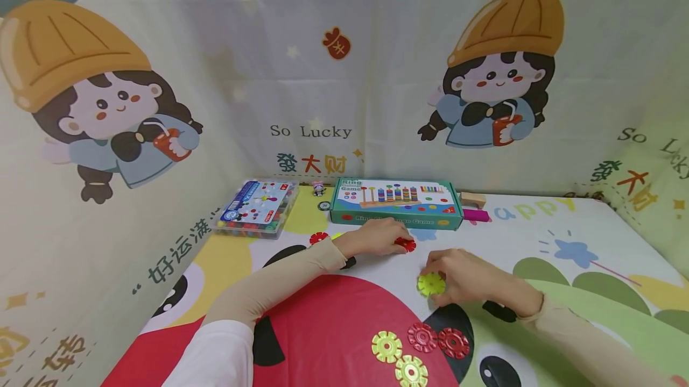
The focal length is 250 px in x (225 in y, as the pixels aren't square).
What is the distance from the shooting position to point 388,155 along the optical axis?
0.656m

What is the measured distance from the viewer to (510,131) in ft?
1.967

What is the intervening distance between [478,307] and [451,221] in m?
0.211

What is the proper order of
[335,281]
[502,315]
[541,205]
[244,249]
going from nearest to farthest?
[502,315]
[335,281]
[244,249]
[541,205]

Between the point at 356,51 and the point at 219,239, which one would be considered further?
the point at 219,239

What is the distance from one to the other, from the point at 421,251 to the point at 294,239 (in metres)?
0.293

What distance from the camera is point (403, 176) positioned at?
2.255 ft

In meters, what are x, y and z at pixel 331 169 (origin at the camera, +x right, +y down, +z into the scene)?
(-0.039, -0.076, 0.721)

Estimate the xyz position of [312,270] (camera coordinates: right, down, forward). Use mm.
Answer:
(-55, 142, 412)

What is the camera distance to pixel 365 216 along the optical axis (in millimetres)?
604

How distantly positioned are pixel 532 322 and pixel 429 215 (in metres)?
0.283

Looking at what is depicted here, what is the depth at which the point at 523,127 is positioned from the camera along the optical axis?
0.594 metres

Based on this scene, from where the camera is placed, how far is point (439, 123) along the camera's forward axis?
1.971 ft

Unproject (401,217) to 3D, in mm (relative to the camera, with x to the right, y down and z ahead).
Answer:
(132, 65, 589)

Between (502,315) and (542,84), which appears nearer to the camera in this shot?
(502,315)

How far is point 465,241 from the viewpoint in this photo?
56.9 centimetres

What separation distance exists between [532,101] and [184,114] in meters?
0.795

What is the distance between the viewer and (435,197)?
0.619m

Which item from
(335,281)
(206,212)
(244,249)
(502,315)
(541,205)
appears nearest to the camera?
(502,315)

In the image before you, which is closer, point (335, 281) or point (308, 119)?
point (335, 281)

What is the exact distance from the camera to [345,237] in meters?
0.464

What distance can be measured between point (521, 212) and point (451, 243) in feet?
0.753

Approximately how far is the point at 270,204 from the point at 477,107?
55.9 cm
